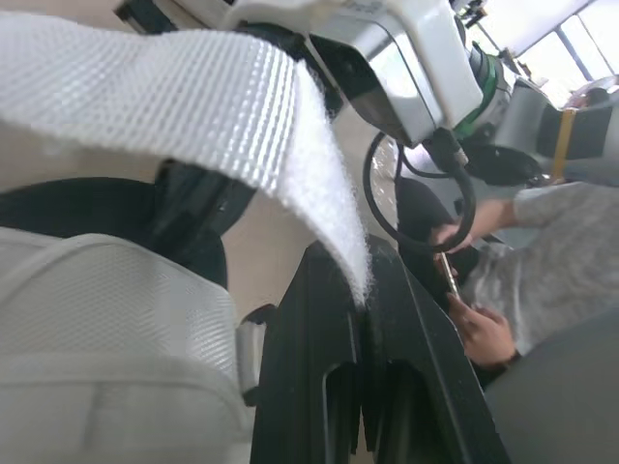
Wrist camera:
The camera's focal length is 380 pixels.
**Question:** What distance separates pixel (501, 148) from the camera in m? Roughly is fine. Answer in JSON.
**Answer:** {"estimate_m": 0.27}

**Question:** Which object, pixel (106, 274) or the loose white strap located at (194, 107), has more distance to the camera? Answer in JSON.
**Answer:** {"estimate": "pixel (106, 274)"}

**Question:** camera to pixel (534, 136) distance pls
Answer in m. Roughly is fine. Answer in JSON.
**Answer:** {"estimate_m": 0.27}

**Question:** What's the camera's distance to pixel (391, 101) in m? Roughly is fine. Answer in JSON.
**Answer:** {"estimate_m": 0.11}

**Question:** Please determine whether pixel (469, 280) is closer to the camera than pixel (124, 19). Answer in JSON.
**Answer:** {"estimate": false}

